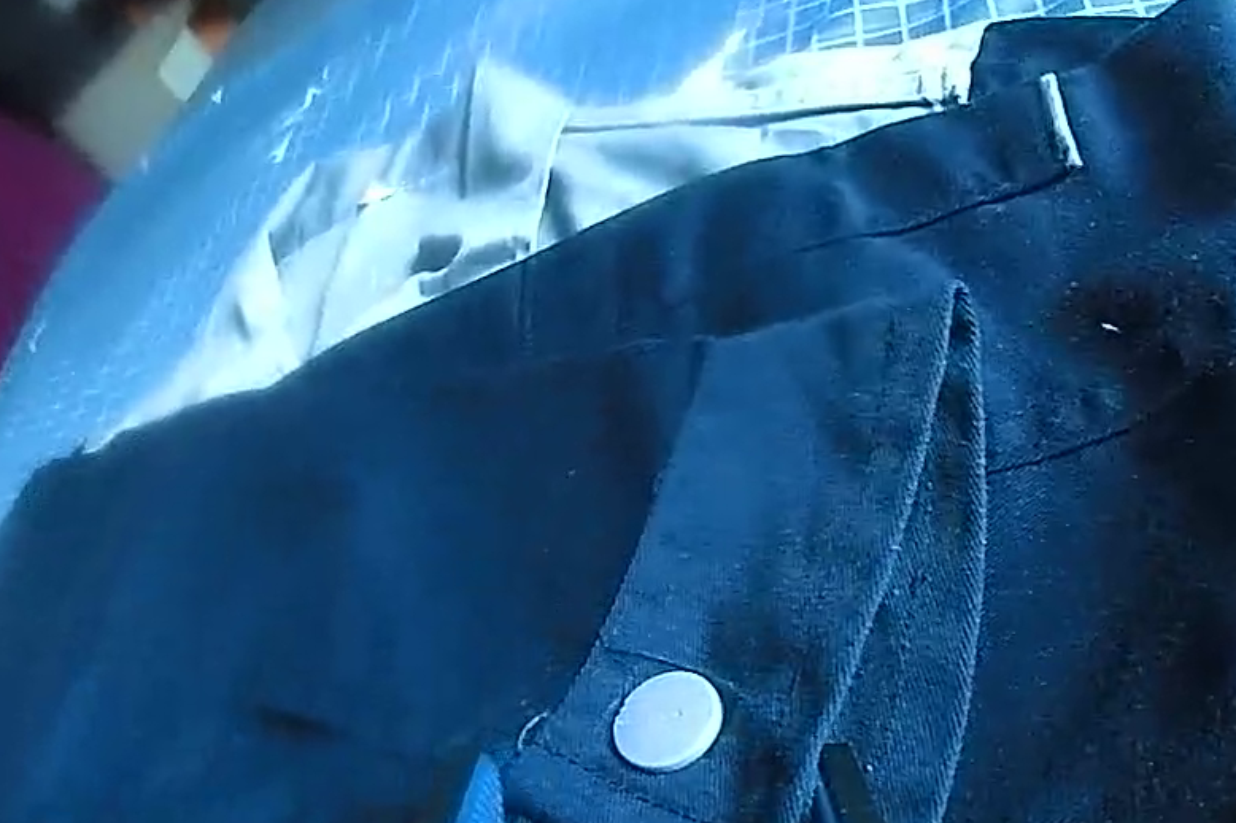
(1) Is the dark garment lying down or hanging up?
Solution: The dark garment is lying down.
(2) Report the point-to-point distance between the silver snap button @ (668, 722) and the shorts @ (375, 563).
Solution: Around 3.4 inches.
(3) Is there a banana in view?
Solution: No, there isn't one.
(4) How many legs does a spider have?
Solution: A spider has eight legs.
(5) Work out which of the silver snap button @ (668, 722) and the shorts @ (375, 563) is closer to the camera.
Solution: The silver snap button.
(6) Do you know how wide the silver snap button @ (668, 722) is?
Solution: Around 0.7 inches.
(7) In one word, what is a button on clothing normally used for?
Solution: Fastening
